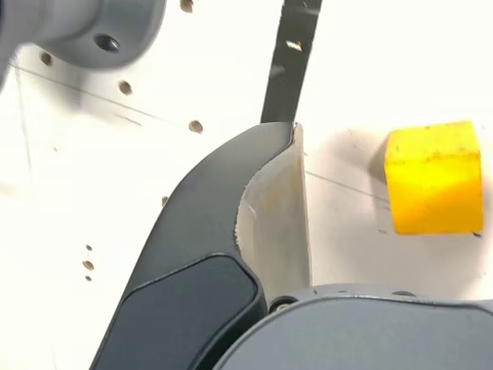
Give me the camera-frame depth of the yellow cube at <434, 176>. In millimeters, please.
174 mm.
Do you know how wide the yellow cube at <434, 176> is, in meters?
0.040 m.
